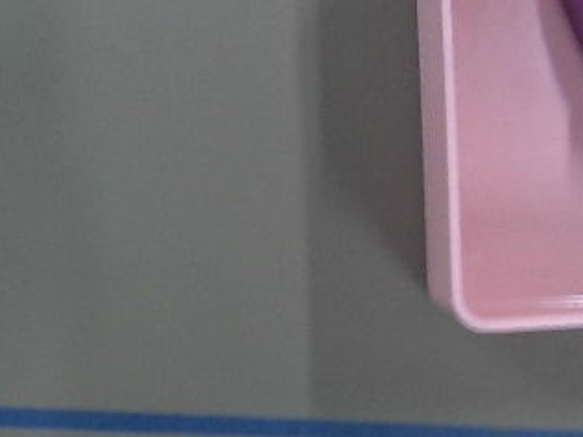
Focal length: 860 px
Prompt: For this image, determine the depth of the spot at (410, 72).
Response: Around 18.0in.

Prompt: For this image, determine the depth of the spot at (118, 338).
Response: Around 17.3in.

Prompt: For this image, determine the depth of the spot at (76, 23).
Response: Around 18.0in.

